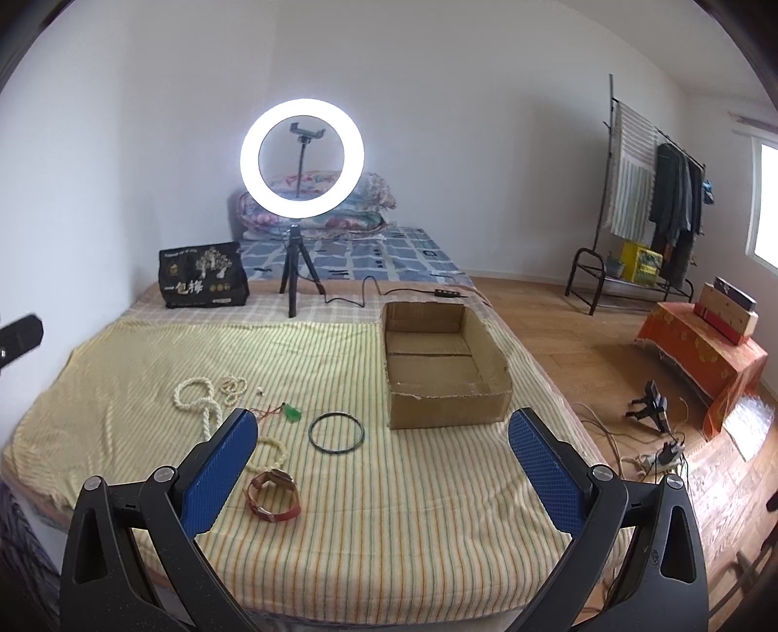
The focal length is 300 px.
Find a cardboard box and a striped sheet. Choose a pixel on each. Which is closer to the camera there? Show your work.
Cardboard box: at (447, 369), depth ≈ 47.0 cm
Striped sheet: at (422, 525), depth ≈ 24.4 cm
Compare the depths: 24.4 < 47.0
Answer: striped sheet
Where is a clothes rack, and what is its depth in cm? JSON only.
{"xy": [606, 277], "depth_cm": 146.9}
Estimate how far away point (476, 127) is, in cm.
149.0
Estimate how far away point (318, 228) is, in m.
1.299
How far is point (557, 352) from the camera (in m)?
1.148
